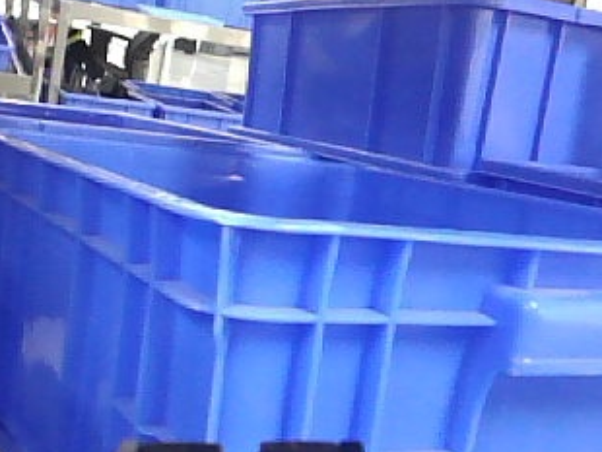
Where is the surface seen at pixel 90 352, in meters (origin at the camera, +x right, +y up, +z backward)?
(-0.083, -0.050, -0.372)

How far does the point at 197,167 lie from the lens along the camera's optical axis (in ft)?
2.30

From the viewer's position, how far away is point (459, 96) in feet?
2.92

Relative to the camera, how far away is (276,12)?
1.13m

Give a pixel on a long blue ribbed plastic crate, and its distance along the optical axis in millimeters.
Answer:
(441,390), 335 millimeters

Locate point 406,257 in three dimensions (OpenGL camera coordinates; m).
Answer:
(0.033, -0.010, -0.305)

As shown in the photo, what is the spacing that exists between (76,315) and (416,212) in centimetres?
33.5

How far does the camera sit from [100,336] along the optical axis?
364 mm

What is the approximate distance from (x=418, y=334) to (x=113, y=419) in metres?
0.12

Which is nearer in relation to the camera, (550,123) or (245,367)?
(245,367)

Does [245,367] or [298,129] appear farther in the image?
[298,129]

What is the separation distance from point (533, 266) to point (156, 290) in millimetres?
130

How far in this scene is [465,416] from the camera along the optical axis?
33.9cm

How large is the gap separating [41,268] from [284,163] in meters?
0.33

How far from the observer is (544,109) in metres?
0.94

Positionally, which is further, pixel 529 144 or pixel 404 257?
pixel 529 144

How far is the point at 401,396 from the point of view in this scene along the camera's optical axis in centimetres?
32.7

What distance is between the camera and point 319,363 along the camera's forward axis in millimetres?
306
